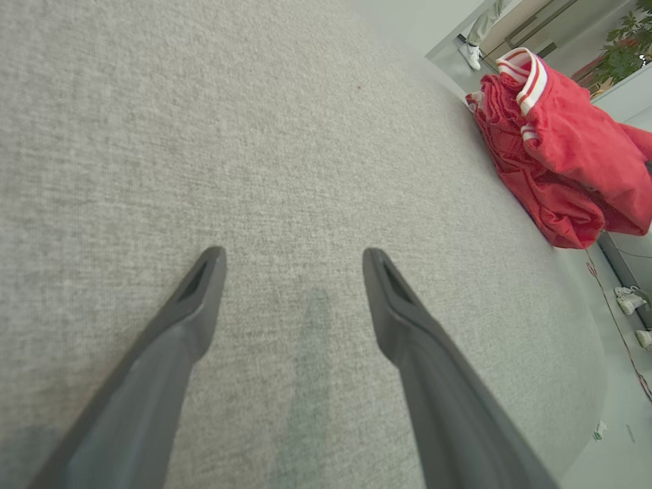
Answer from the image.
Do you know how wide the red fabric is? Use centimeters. Answer in JSON. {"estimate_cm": 11.4}
Tell me how long the red fabric is, end to end. Use centimeters. Answer in JSON. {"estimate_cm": 20.8}
Checking: how far is the red fabric from my camera right now? Use centimeters. Answer in JSON. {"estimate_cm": 28.8}
